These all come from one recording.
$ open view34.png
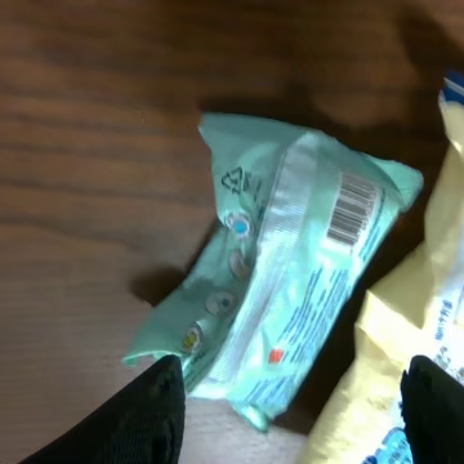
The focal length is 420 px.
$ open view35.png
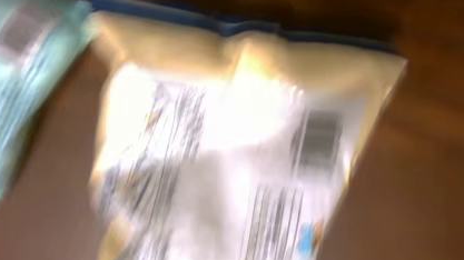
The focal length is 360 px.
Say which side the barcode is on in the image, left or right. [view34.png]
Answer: right
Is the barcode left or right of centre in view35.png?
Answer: left
